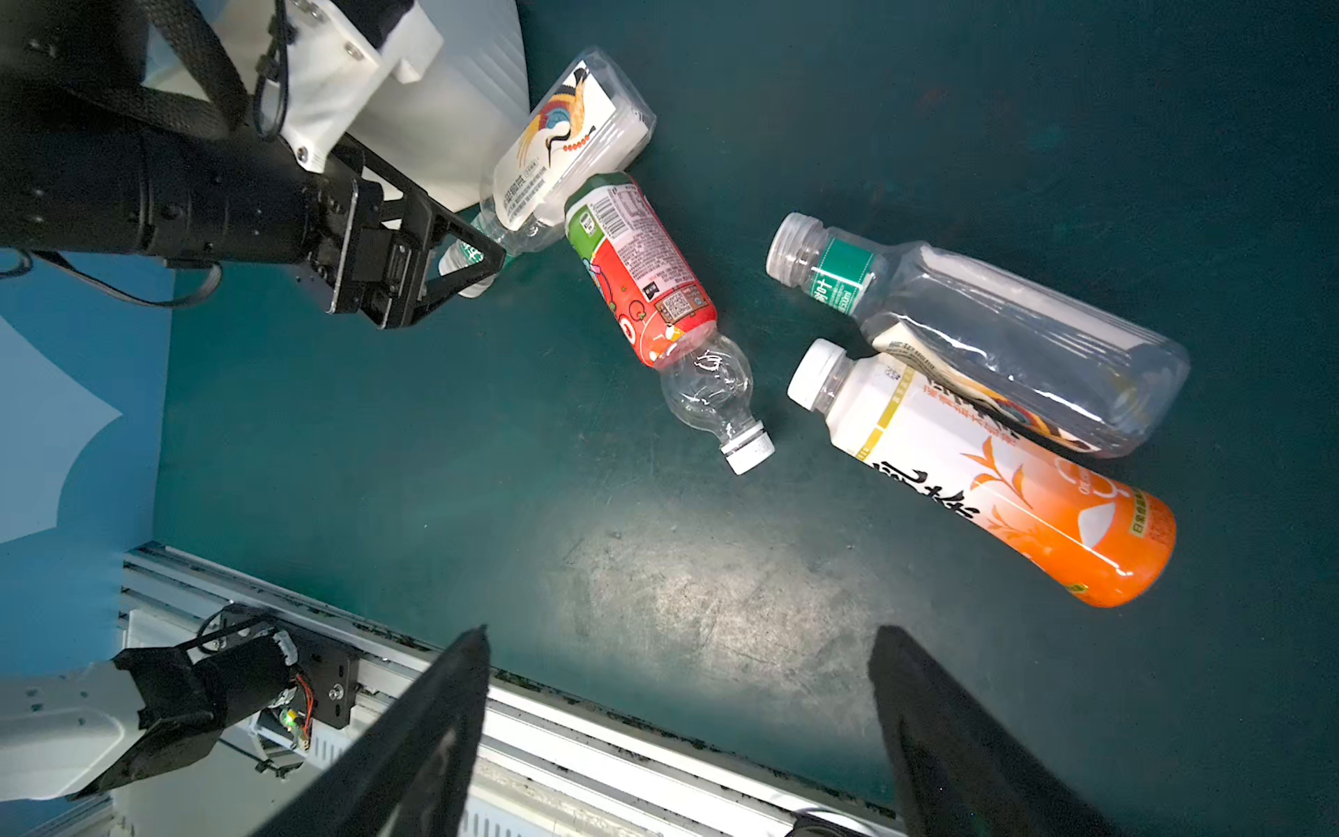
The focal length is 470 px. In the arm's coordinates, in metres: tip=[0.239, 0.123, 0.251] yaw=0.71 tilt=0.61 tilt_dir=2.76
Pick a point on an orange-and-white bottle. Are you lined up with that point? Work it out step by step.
Orange-and-white bottle: pixel (999, 478)
Going straight down, the gripper lands at: (780, 507)
Error right in the image ≈ 0.114 m
Error up in the image ≈ 0.026 m
Image right, in the arm's axes = (cos(yaw), sin(yaw)) = (cos(0.71), sin(0.71)) = (0.758, 0.652)
Image up, in the arm's axes = (-sin(yaw), cos(yaw)) = (-0.652, 0.758)
Move = error right × image right + error up × image up = 0.114 × (0.758, 0.652) + 0.026 × (-0.652, 0.758) = (0.069, 0.094) m
Target = tip + move = (0.239, 0.123) + (0.069, 0.094) = (0.308, 0.217) m
Distance to move = √(0.069² + 0.094²) = 0.117 m
Lined up (within 0.02 m)? 0.117 ≥ 0.02, so no
